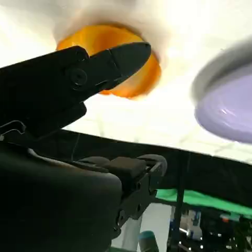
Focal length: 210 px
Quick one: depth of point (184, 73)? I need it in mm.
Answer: 212
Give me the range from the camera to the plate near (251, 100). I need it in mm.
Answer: 226
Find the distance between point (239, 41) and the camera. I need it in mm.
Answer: 158
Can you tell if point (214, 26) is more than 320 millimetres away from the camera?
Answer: No
